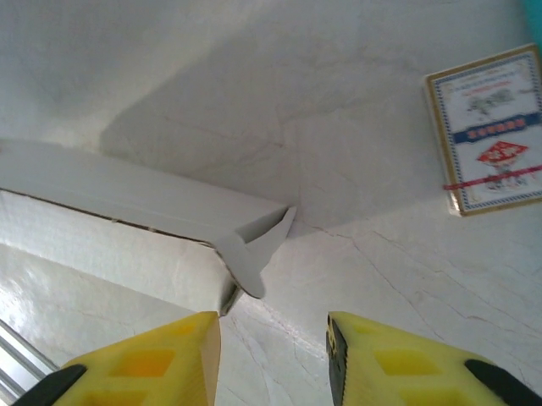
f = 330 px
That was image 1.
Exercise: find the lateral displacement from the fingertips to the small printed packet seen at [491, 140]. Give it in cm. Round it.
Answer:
right 13 cm
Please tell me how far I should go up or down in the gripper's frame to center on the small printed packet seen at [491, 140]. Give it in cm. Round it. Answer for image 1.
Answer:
up 2 cm
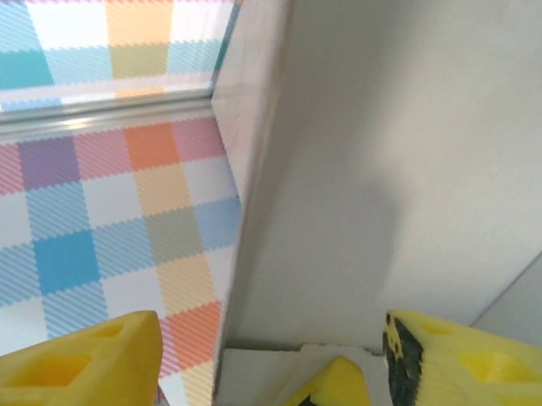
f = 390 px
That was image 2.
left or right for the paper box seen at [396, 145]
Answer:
right
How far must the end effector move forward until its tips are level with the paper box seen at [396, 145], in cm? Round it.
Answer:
around 5 cm
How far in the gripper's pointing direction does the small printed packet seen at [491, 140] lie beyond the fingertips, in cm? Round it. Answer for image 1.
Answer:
around 12 cm
